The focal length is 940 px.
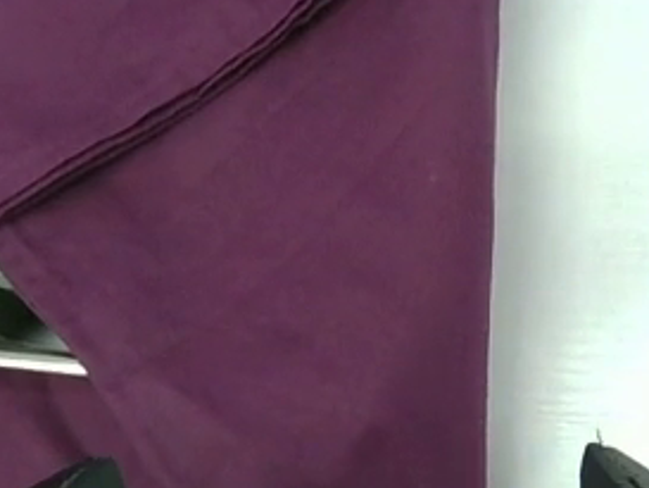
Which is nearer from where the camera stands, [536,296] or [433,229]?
[433,229]

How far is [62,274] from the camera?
24.0cm

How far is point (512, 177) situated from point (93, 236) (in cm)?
11.8

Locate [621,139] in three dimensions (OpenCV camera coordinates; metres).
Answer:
(0.085, -0.030, 0.270)

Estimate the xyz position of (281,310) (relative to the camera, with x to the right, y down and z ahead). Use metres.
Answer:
(-0.010, 0.016, 0.230)

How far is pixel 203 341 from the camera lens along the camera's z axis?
0.228m

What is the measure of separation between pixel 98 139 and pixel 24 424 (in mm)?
93

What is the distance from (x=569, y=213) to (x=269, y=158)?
0.088 m

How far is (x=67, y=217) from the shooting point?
0.248 meters

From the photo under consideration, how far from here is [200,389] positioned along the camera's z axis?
0.222 m

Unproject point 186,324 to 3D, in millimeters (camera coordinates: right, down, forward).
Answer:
(-33, 20, 231)

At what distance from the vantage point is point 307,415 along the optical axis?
0.219 m

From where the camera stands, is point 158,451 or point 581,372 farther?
point 581,372

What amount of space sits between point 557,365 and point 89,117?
0.142m

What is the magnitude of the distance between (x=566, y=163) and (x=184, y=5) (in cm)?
11.4

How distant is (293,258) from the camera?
0.770 feet

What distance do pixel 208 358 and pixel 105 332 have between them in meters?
0.026

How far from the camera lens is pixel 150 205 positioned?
247mm

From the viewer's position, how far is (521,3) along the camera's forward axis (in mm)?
286

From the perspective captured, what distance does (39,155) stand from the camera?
0.248 metres
